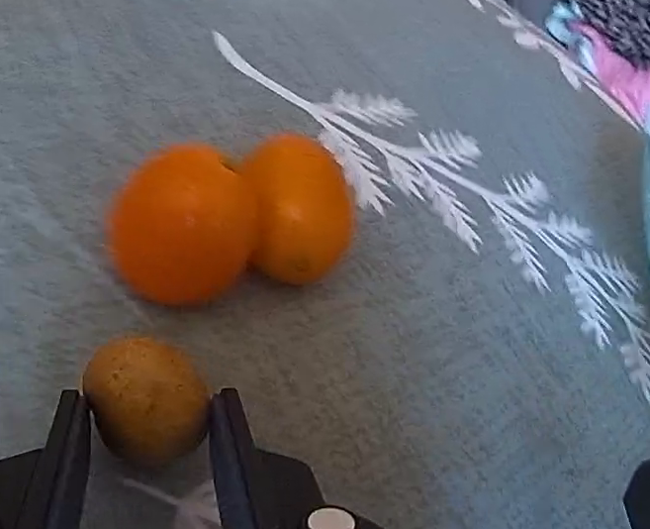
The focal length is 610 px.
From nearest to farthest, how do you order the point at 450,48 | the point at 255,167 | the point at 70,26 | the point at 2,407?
the point at 2,407
the point at 255,167
the point at 70,26
the point at 450,48

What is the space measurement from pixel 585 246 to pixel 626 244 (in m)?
0.040

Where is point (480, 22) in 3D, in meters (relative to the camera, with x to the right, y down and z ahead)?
(0.118, -0.165, 0.398)

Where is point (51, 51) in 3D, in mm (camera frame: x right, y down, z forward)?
(-101, -83, 205)

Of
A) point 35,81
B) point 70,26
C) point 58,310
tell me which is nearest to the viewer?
point 58,310

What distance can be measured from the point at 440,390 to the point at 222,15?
0.194 m

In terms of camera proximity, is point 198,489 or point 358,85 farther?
point 358,85

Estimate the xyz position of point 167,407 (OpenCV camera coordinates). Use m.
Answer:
(-0.030, 0.028, 0.113)

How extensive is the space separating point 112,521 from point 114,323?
0.170 ft

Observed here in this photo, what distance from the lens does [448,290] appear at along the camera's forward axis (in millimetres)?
207

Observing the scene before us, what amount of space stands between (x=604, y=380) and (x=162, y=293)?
0.547ft

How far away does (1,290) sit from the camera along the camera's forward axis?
139 mm

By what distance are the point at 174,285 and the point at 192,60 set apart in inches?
4.95

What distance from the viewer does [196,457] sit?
0.134m

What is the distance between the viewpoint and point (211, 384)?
0.148 meters

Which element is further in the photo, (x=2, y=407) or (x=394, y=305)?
(x=394, y=305)

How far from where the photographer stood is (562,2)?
4.465ft

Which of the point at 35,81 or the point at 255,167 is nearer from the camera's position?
the point at 255,167

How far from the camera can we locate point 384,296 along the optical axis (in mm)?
193

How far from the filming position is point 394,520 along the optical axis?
0.475 ft

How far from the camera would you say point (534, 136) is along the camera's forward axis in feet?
1.036

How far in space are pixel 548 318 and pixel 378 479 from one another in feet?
0.345

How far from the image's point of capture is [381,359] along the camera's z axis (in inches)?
6.93
